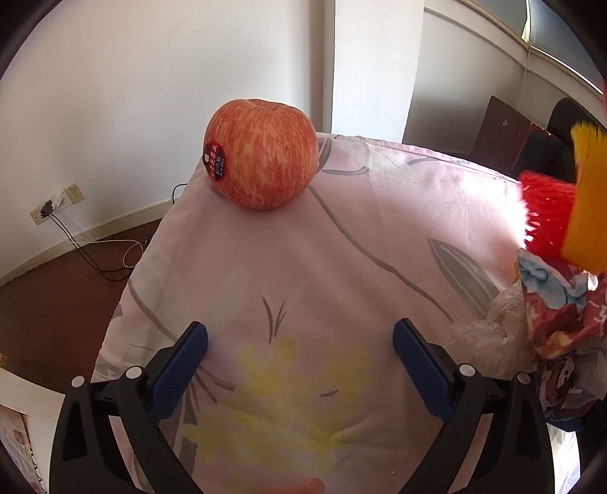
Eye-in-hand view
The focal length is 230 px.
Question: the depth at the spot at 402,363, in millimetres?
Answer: 103

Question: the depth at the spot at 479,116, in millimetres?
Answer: 827

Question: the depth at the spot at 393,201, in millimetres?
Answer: 171

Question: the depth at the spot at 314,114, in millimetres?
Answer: 685

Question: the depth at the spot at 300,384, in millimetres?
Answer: 100

